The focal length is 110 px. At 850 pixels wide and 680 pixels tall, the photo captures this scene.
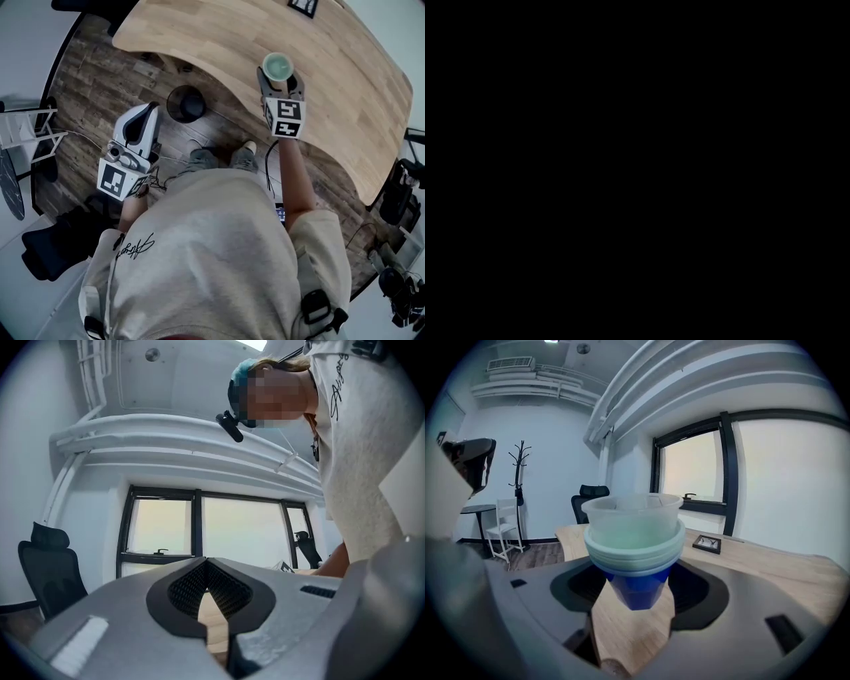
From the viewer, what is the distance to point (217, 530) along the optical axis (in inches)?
56.13

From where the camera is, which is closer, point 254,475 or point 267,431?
point 254,475

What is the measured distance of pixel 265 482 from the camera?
1.55 metres

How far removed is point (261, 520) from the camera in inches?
66.35

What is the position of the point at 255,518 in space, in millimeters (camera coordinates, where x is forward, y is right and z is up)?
(1660, 699, -144)

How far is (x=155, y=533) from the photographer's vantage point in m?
1.18

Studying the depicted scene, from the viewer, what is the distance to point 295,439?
203.3 cm

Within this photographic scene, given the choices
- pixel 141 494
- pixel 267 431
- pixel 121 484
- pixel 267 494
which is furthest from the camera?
pixel 267 431

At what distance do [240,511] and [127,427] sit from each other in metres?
1.78

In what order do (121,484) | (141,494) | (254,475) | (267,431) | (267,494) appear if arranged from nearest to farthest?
(121,484) < (141,494) < (254,475) < (267,494) < (267,431)

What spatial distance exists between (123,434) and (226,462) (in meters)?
1.23

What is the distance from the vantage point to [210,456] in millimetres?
1206

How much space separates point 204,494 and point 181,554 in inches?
34.01

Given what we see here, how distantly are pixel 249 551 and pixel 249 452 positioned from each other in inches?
52.16

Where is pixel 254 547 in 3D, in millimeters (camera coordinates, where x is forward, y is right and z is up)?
(1485, 631, -570)

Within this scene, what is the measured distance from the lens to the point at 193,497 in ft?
4.64

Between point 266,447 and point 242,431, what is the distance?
1.162 feet

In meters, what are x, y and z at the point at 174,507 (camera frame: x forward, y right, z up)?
(1.352, -0.505, 0.031)

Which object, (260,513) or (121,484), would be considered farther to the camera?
(260,513)

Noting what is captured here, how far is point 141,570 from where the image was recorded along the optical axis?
3.212 ft

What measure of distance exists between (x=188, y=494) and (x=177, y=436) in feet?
2.43

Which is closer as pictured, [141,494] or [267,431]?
[141,494]

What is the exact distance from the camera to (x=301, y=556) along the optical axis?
160.2 cm
